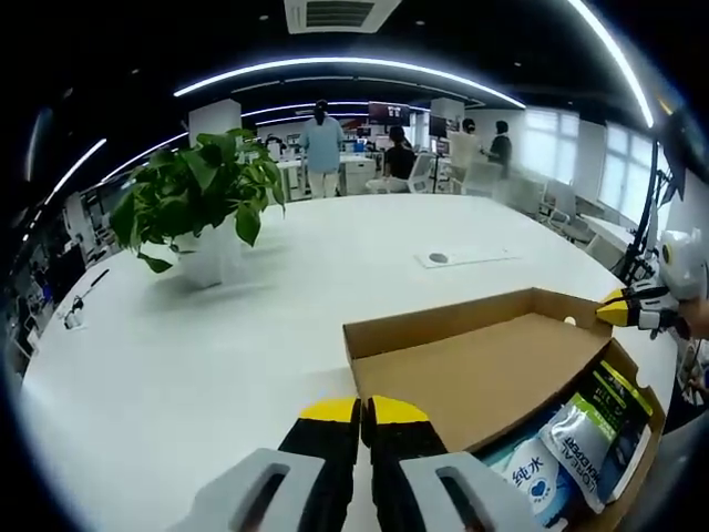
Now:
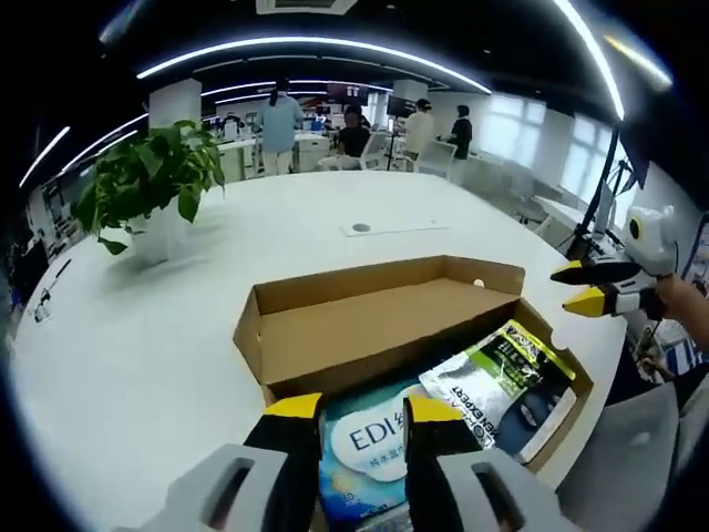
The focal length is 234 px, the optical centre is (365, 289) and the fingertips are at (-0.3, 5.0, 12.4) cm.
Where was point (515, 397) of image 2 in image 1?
[612, 440]
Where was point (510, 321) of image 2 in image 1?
[601, 363]
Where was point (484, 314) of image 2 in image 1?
[589, 361]
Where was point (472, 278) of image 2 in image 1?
[563, 315]
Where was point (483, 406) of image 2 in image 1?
[589, 453]
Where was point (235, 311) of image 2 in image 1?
[319, 352]
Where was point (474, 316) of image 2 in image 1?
[583, 364]
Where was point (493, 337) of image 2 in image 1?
[591, 381]
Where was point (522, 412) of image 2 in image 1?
[616, 455]
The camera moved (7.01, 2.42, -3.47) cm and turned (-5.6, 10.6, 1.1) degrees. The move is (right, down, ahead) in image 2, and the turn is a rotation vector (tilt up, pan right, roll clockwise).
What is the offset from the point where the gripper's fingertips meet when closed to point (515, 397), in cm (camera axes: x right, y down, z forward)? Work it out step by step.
Same point in image 1: (612, 440)
Lens distortion: too large to triangulate
Depth ~ 16.8 cm
Right of the camera ~ 14.0 cm
Down from the camera ~ 10.1 cm
From the fingertips = (right, down, depth) - fingertips = (14.0, 10.1, 16.8) - (-0.3, 5.0, 12.4) = (14.3, 5.1, 4.4) cm
Between the fingers? no
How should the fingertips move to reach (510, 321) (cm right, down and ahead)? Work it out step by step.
Same point in image 1: (601, 363)
Lens distortion: too large to triangulate
Depth ~ 24.9 cm
Right of the camera ~ 18.0 cm
Down from the camera ~ 4.0 cm
From the fingertips = (right, down, depth) - fingertips = (18.0, 4.0, 24.9) - (-0.3, 5.0, 12.4) = (18.3, -1.0, 12.5) cm
Between the fingers? no
